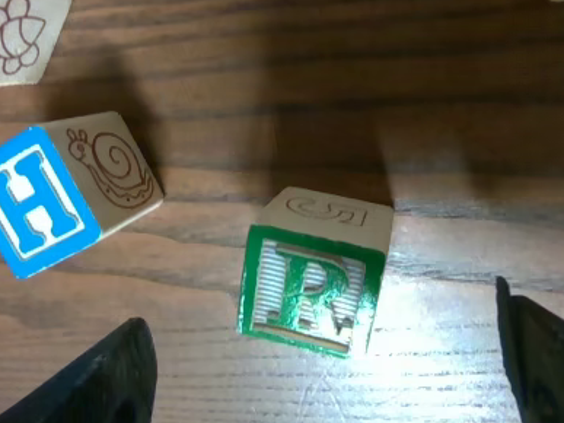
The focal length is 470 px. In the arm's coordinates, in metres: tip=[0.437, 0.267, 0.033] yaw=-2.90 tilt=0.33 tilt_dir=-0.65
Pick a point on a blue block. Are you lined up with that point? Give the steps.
Blue block: pixel (19, 187)
Where the gripper would land: (322, 330)
Offset right in the picture ≈ -0.073 m
Offset up in the picture ≈ 0.028 m
Picture right, in the arm's axes = (cos(yaw), sin(yaw)) = (cos(-2.90), sin(-2.90)) = (-0.971, -0.239)
Picture up, in the arm's axes = (-sin(yaw), cos(yaw)) = (0.239, -0.971)
Move = offset right * picture right + offset up * picture up = -0.073 * (-0.971, -0.239) + 0.028 * (0.239, -0.971) = (0.078, -0.010) m
New position = tip + move = (0.437, 0.267) + (0.078, -0.010) = (0.515, 0.257) m
Distance to move = sqrt(0.078^2 + (-0.010)^2) = 0.079 m
Lined up (within 0.02 m)? 0.079 >= 0.02, so no
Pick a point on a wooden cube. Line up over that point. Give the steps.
Wooden cube: pixel (61, 185)
Where the gripper would land: (322, 330)
Offset right in the picture ≈ -0.062 m
Offset up in the picture ≈ 0.030 m
Picture right, in the arm's axes = (cos(yaw), sin(yaw)) = (cos(-2.90), sin(-2.90)) = (-0.971, -0.239)
Picture up, in the arm's axes = (-sin(yaw), cos(yaw)) = (0.239, -0.971)
Move = offset right * picture right + offset up * picture up = -0.062 * (-0.971, -0.239) + 0.030 * (0.239, -0.971) = (0.067, -0.014) m
New position = tip + move = (0.437, 0.267) + (0.067, -0.014) = (0.504, 0.253) m
Distance to move = sqrt(0.067^2 + (-0.014)^2) = 0.068 m
Already lined up (within 0.02 m)? 0.068 >= 0.02, so no
